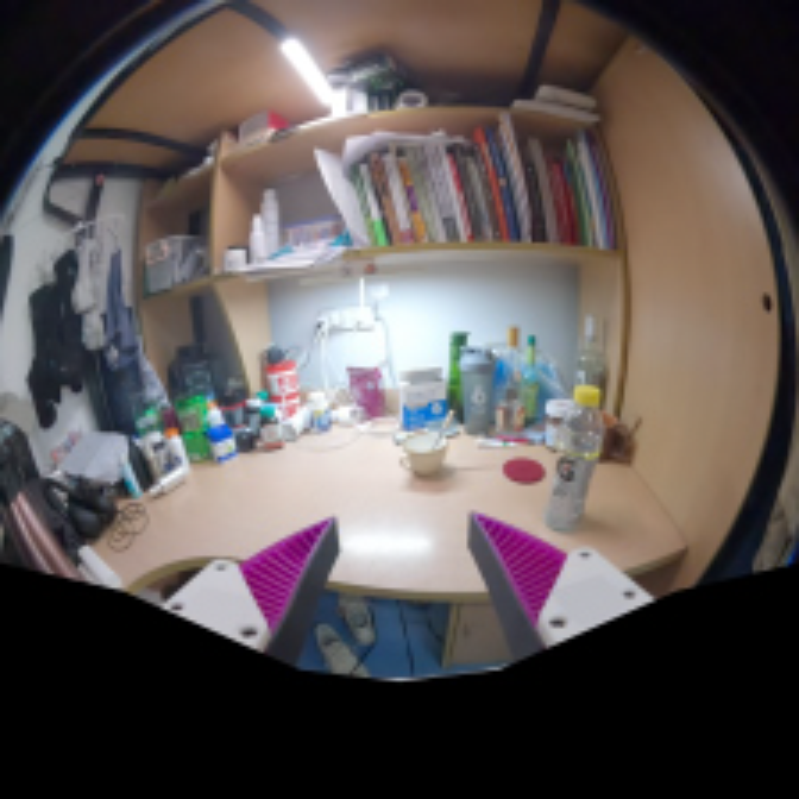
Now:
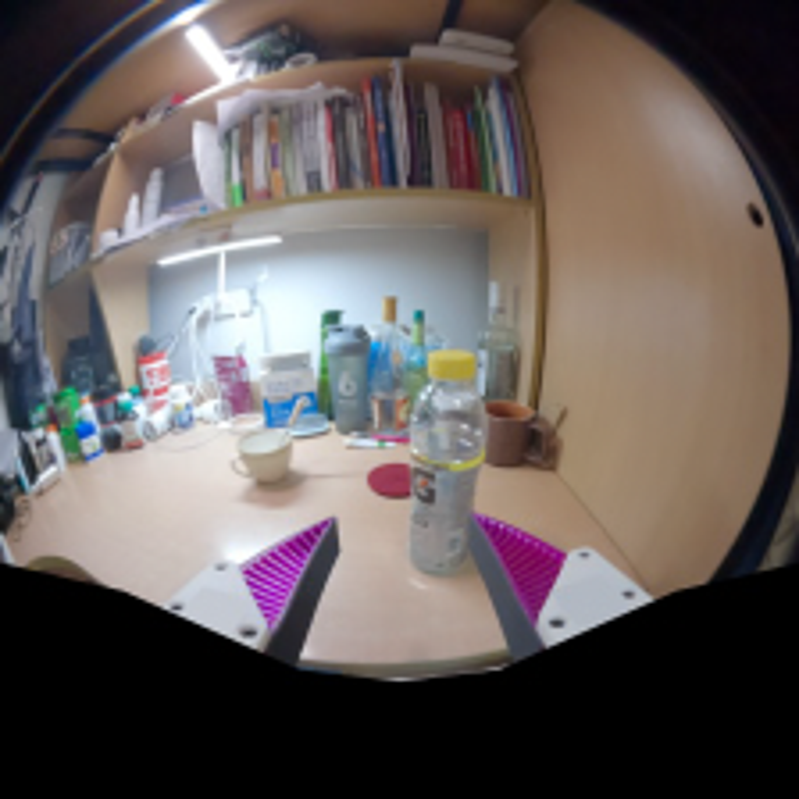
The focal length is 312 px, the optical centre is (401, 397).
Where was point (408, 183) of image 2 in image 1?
[532, 240]
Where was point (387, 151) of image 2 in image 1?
[510, 207]
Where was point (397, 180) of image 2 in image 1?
[521, 233]
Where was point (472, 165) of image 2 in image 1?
[572, 218]
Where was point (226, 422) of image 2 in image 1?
[362, 425]
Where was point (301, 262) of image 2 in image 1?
[420, 285]
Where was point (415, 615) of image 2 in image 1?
hidden
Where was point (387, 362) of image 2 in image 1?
[509, 378]
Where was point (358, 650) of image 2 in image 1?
hidden
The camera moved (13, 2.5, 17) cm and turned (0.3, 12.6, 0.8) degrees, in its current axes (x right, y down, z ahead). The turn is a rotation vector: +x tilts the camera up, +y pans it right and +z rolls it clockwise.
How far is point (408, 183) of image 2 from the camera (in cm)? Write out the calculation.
In image 1: (532, 240)
Lens distortion: too large to triangulate
Estimated depth: about 44.5 cm
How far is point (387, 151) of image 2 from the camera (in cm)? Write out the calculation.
In image 1: (510, 207)
Lens distortion: too large to triangulate
Estimated depth: about 42.4 cm
